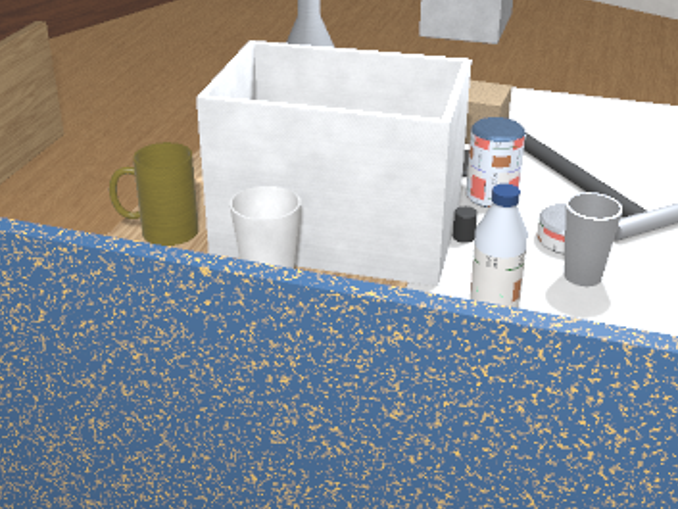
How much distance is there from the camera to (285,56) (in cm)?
126.2

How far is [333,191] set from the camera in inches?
44.58

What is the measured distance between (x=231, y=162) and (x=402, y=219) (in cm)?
21.9

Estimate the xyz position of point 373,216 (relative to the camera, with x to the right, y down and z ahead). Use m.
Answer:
(0.041, -0.047, 1.137)

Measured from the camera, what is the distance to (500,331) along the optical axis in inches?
27.43

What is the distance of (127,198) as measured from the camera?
2.824m

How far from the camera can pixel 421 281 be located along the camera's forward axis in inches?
46.10

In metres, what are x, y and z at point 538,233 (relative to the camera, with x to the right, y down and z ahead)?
(0.263, -0.029, 1.252)

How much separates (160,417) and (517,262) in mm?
428

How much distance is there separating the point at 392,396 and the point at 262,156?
456 millimetres

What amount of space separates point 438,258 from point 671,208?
1.178 feet

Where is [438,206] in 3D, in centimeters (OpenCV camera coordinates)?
(11.7, -5.7, 110.9)

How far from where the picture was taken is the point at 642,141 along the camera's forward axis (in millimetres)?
1514

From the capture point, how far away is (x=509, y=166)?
129.5 cm

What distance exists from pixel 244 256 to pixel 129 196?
5.892 feet

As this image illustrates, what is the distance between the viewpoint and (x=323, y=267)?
119.6 centimetres

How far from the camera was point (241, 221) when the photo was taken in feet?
3.578

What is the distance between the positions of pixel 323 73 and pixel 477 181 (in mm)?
261
